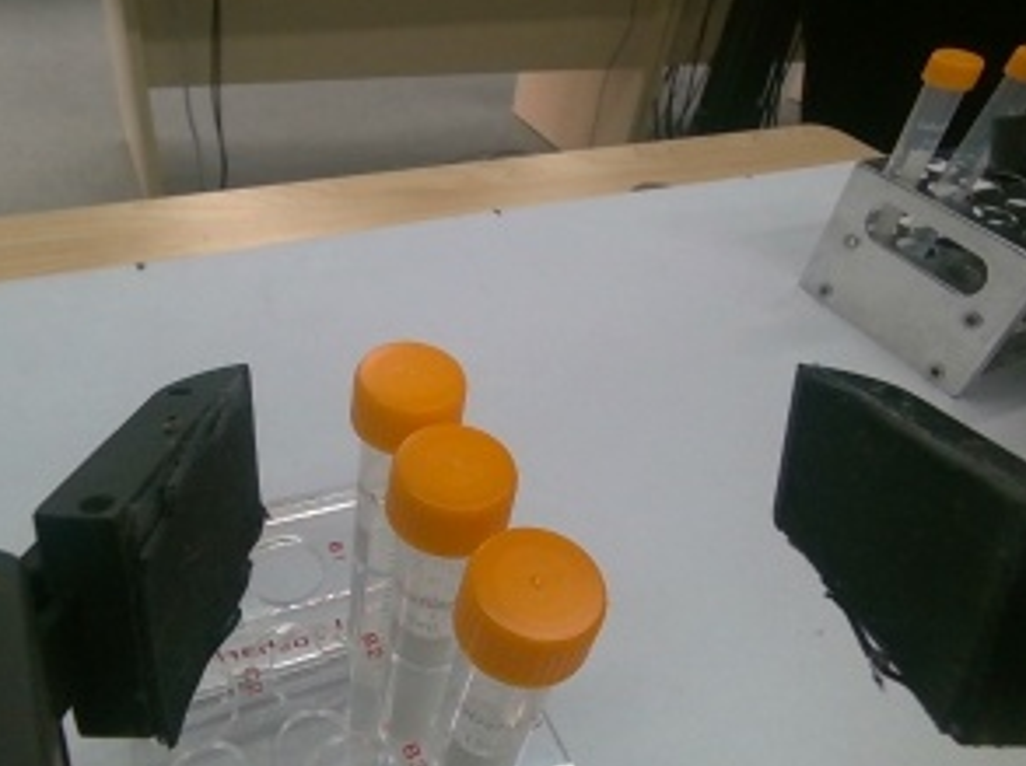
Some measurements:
Question: Tell me the distance from the viewpoint to the orange cap at (530, 596). Measure in centimeters. No need to be exact.
Answer: 11 cm

Question: What's the actual width across the orange cap at (530, 596)? Measure in centimeters. No need to be exact.
Answer: 2 cm

